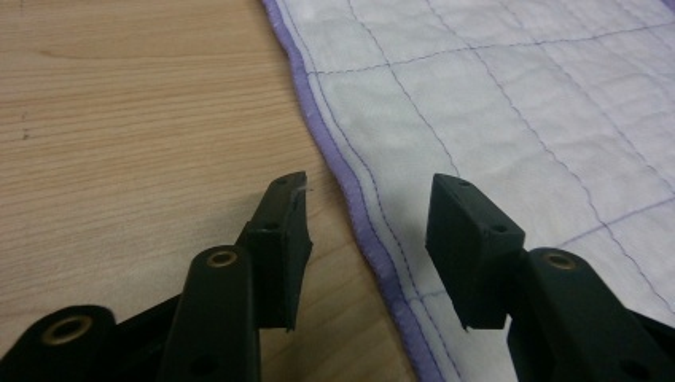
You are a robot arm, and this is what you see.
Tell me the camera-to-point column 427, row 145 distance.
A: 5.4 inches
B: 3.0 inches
A
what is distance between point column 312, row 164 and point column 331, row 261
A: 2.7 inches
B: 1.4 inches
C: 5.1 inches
B
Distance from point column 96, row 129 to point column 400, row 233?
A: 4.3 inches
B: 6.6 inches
A
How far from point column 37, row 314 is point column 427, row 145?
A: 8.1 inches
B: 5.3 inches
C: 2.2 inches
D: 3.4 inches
B
